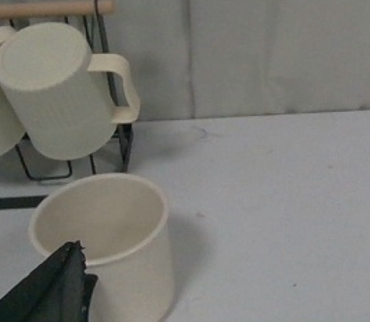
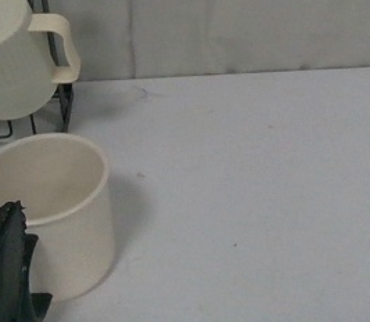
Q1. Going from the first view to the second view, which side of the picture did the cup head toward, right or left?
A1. left

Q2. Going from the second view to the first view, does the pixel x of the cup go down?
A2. no

